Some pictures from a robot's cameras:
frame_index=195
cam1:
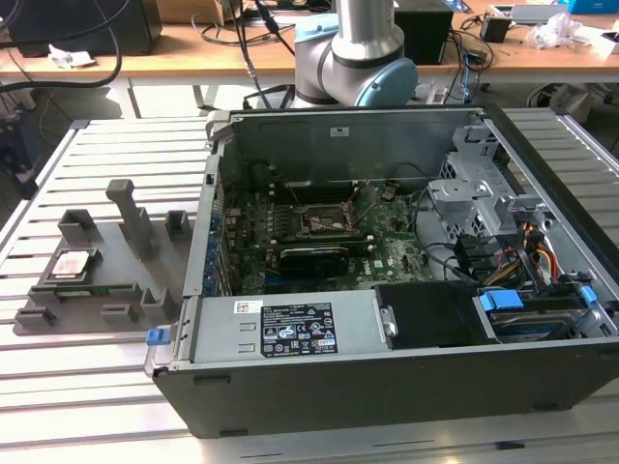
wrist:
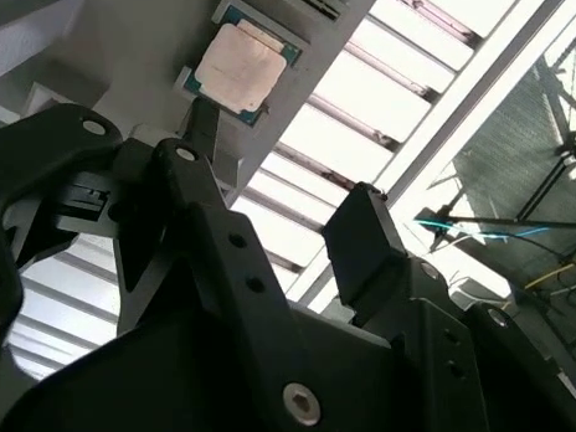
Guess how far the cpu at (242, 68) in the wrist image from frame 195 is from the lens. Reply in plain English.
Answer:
The distance between the lens and the cpu at (242, 68) in the wrist image from frame 195 is 0.276m.
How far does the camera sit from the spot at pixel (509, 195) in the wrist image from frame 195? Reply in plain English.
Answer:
The spot at pixel (509, 195) in the wrist image from frame 195 sits 1.349m from the camera.
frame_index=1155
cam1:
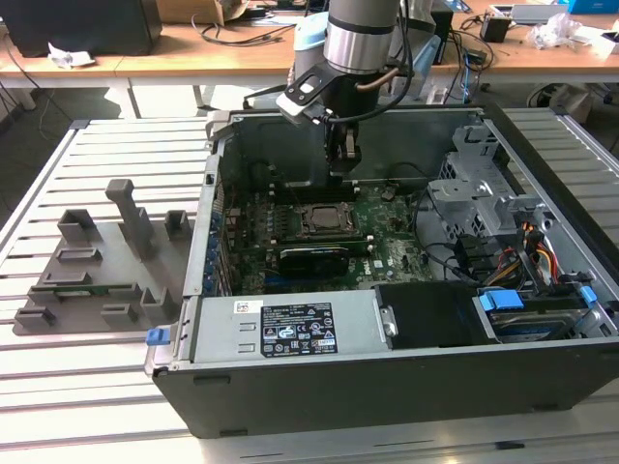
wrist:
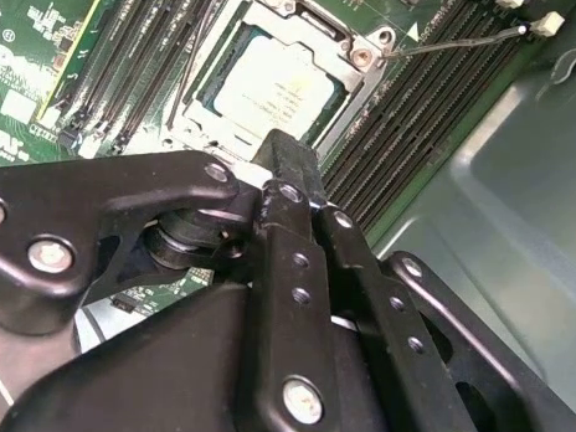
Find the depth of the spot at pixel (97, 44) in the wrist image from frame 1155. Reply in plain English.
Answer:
The distance between the camera and the spot at pixel (97, 44) in the wrist image from frame 1155 comes out to 0.202m.
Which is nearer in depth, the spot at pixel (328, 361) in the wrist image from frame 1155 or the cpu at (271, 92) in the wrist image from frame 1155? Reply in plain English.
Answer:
The nearer to the camera, of the spot at pixel (328, 361) in the wrist image from frame 1155 and the cpu at (271, 92) in the wrist image from frame 1155, is the spot at pixel (328, 361) in the wrist image from frame 1155.
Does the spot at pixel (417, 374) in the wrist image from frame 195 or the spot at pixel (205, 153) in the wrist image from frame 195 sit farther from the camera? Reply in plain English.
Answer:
Of the spot at pixel (417, 374) in the wrist image from frame 195 and the spot at pixel (205, 153) in the wrist image from frame 195, the more remote from the camera is the spot at pixel (205, 153) in the wrist image from frame 195.
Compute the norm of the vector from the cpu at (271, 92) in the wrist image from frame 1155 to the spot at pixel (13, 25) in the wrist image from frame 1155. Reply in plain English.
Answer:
Taking depth into account, the cpu at (271, 92) in the wrist image from frame 1155 and the spot at pixel (13, 25) in the wrist image from frame 1155 are 0.116m apart.
